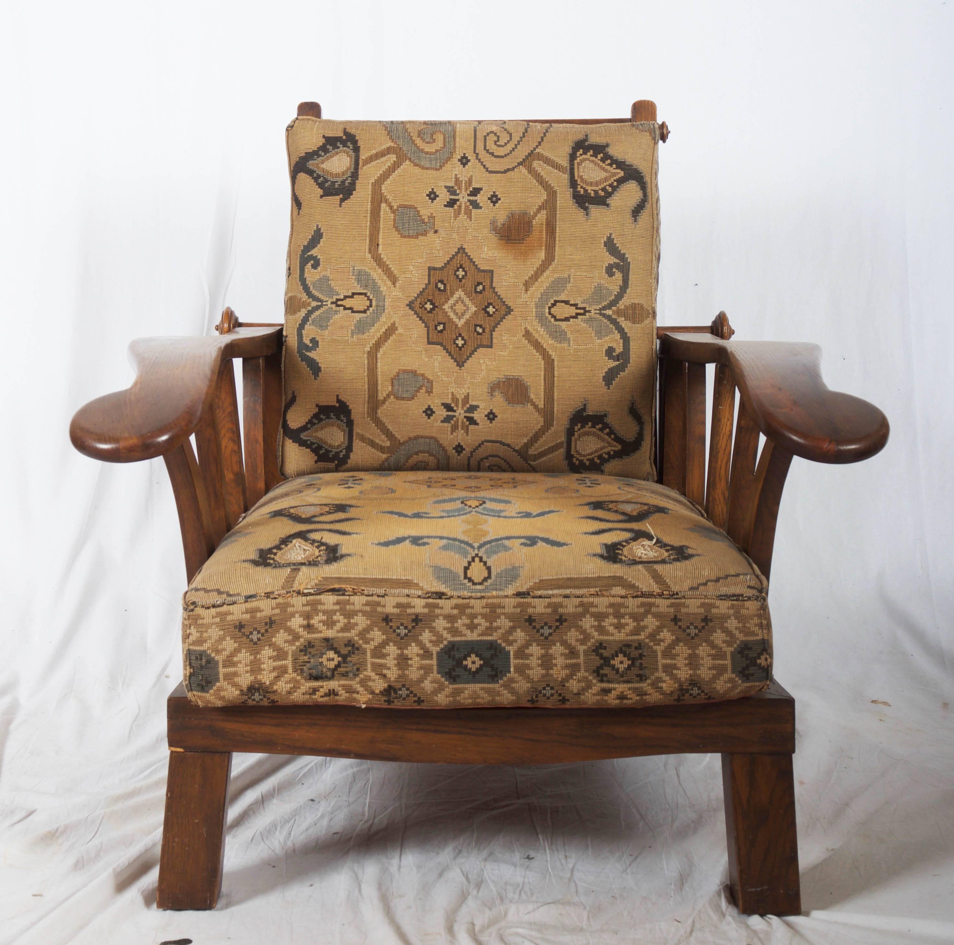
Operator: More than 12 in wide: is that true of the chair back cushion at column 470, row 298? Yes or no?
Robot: yes
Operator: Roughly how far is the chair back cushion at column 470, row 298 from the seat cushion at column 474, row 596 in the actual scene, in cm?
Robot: 67.3 cm
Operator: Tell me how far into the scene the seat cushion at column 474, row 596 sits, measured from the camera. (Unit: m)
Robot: 1.893 m
